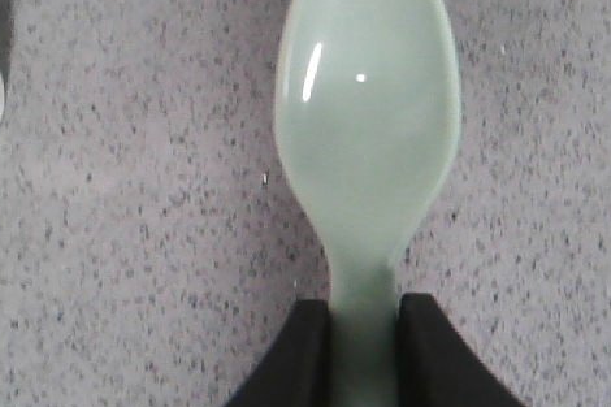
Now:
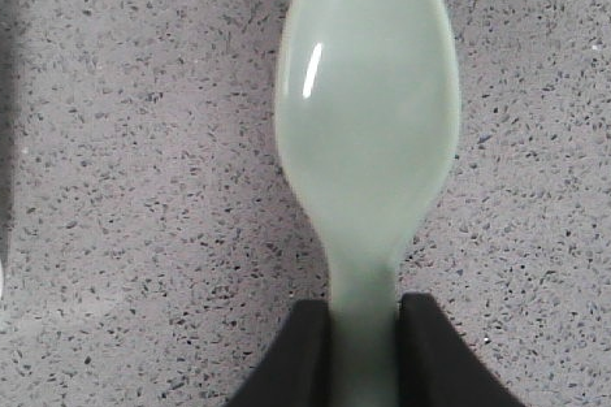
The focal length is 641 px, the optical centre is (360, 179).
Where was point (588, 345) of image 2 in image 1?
[583, 160]
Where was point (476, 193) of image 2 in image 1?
[472, 12]
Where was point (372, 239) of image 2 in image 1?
moved
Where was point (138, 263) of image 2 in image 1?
[138, 80]
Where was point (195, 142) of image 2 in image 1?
out of view
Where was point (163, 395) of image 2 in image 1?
[164, 210]
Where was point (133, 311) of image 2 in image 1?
[133, 127]
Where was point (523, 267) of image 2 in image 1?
[519, 84]
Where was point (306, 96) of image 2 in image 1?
moved
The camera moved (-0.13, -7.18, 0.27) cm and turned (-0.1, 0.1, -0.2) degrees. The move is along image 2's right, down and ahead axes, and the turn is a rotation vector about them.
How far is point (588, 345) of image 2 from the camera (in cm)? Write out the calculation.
In image 1: (583, 160)
Lens distortion: small
With the camera's turn undone = (583, 160) rotated by (0.1, -0.1, 0.2) degrees = (582, 160)
Parallax in y = 160 - 345 = -185 px
Pixels from centre = 160 - 179 = -19 px
Depth = (focal length * move down - pixels from centre * move ahead) / parallax = (641 * (-7.18) - (-19) * 0.27) / (-185) = (-4602.38 - (-5.13)) / (-185) = -4597.25 / (-185) = 24.9 cm
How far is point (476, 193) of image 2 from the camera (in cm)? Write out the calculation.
In image 1: (472, 12)
Lens distortion: small
With the camera's turn undone = (472, 12) rotated by (0.1, -0.1, 0.2) degrees = (471, 11)
Parallax in y = 11 - 193 = -182 px
Pixels from centre = 11 - 179 = -168 px
Depth = (focal length * move down - pixels from centre * move ahead) / parallax = (641 * (-7.18) - (-168) * 0.27) / (-182) = (-4602.38 - (-45.36)) / (-182) = -4557.02 / (-182) = 25.0 cm
